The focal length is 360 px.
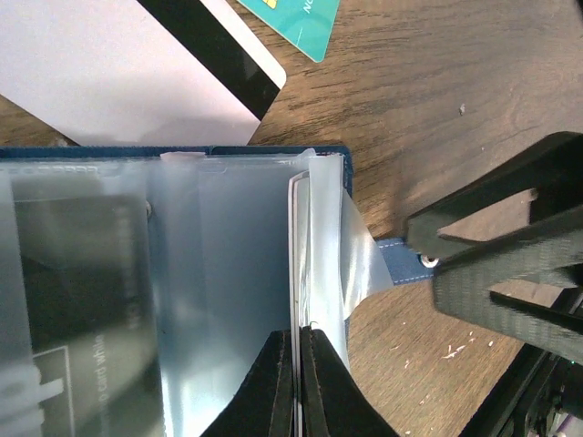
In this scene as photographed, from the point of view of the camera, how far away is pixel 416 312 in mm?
189

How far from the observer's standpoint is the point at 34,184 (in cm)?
6.8

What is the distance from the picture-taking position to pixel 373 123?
0.144 m

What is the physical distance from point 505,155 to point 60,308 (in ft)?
0.824

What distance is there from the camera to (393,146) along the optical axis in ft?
0.504

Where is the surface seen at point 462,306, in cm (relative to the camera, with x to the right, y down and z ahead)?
(5.0, 2.5, 10.6)

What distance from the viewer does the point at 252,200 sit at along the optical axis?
102 mm

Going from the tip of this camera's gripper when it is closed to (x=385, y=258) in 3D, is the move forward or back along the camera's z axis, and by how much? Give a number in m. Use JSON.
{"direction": "forward", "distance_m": 0.053}

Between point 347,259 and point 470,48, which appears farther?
point 470,48

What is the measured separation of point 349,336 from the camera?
0.155m

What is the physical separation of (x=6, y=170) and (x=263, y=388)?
0.062m

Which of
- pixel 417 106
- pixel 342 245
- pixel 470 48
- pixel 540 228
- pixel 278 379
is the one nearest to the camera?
pixel 278 379

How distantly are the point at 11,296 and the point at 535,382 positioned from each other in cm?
42.0

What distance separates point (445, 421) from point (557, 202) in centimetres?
16.8

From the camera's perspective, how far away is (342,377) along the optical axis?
6.7 cm

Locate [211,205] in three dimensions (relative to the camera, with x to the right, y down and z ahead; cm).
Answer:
(-2.2, -0.4, 9.4)

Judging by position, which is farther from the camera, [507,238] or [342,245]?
[342,245]

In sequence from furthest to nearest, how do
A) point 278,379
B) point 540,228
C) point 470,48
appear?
1. point 470,48
2. point 540,228
3. point 278,379

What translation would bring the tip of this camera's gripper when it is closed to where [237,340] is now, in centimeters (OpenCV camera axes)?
(-1.7, -0.1, 0.6)

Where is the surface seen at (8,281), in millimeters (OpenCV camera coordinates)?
(-54, 11, 66)

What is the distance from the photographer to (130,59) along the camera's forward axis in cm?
8.4

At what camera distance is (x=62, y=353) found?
7.4 cm

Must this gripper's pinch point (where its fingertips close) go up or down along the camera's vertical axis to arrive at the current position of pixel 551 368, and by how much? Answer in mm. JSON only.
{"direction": "down", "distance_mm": 113}

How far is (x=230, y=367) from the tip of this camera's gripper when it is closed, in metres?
0.021

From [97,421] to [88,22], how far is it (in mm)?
89

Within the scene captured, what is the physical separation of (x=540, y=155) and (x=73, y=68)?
159mm

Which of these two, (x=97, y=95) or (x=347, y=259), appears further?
(x=347, y=259)
